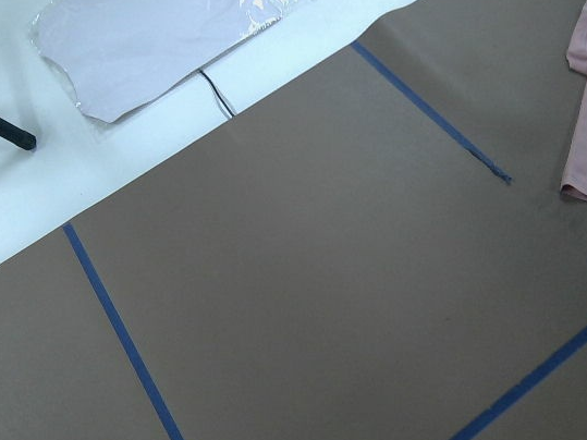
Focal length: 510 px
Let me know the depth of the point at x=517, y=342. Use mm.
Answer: 455
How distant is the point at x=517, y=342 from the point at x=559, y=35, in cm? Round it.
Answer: 37
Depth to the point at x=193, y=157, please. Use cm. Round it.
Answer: 58
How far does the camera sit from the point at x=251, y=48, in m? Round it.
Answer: 0.78
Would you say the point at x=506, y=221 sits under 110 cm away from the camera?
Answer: Yep
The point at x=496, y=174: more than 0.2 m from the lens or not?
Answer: Yep
